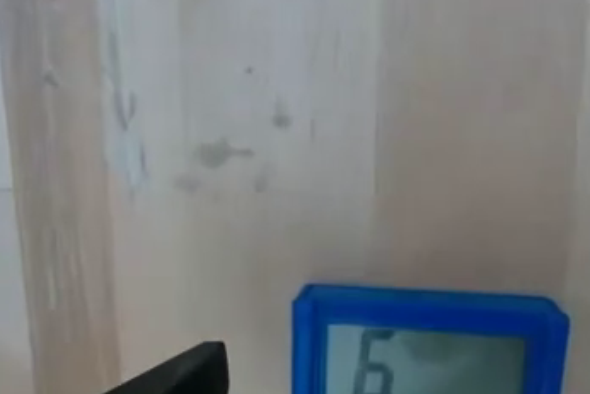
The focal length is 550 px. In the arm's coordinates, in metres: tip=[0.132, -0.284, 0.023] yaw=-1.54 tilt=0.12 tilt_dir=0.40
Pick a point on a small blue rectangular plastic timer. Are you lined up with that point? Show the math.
Small blue rectangular plastic timer: at (428, 369)
Going straight down, the gripper lands at: (418, 325)
Offset right in the picture ≈ 0.003 m
Offset up in the picture ≈ -0.011 m
Picture right, in the arm's axes = (cos(yaw), sin(yaw)) = (cos(-1.54), sin(-1.54)) = (0.031, -1.000)
Picture up, in the arm's axes = (-sin(yaw), cos(yaw)) = (1.000, 0.031)
Move = offset right * picture right + offset up * picture up = 0.003 * (0.031, -1.000) + (-0.011) * (1.000, 0.031) = (-0.011, -0.003) m
Goal = tip + move = (0.132, -0.284) + (-0.011, -0.003) = (0.121, -0.287) m
Distance to move = sqrt((-0.011)^2 + (-0.003)^2) = 0.011 m
Lined up (within 0.02 m)? 0.011 < 0.02, so yes
